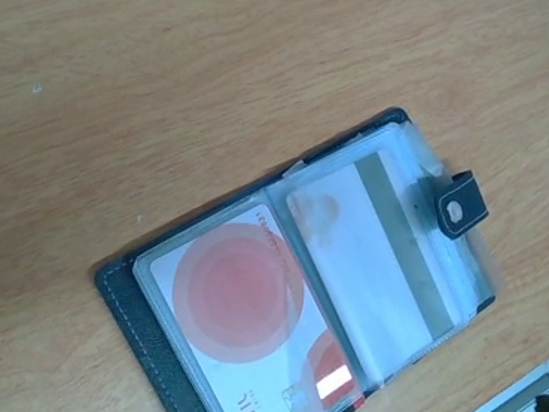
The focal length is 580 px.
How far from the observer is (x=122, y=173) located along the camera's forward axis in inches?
8.68

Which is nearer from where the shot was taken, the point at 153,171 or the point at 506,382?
the point at 153,171

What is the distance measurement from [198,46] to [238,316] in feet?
0.36

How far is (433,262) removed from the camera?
0.26 metres

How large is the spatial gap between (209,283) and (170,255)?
1.8 centimetres

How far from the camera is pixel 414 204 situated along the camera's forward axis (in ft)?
0.84

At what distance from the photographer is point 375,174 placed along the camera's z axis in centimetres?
25.2

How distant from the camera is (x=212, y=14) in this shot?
9.60 inches

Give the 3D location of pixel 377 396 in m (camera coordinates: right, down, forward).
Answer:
(0.045, 0.083, 0.253)

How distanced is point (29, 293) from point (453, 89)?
0.21m

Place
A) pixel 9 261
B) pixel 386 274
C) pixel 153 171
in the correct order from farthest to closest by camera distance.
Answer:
pixel 386 274
pixel 153 171
pixel 9 261

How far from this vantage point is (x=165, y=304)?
8.32 inches

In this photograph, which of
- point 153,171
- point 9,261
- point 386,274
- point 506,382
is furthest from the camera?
point 506,382

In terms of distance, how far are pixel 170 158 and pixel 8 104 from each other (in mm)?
62

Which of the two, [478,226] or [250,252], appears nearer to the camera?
[250,252]

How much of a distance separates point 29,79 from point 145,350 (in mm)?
108

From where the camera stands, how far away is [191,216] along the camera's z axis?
0.23m

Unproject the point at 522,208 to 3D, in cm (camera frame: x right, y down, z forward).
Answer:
(12.6, 0.2, 30.0)

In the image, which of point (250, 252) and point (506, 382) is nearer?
point (250, 252)

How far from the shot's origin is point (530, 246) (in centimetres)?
29.9

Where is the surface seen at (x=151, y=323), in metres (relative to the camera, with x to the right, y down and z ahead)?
(-0.046, 0.043, 0.212)

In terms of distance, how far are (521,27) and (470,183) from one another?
10.7 centimetres

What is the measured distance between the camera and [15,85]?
0.21m
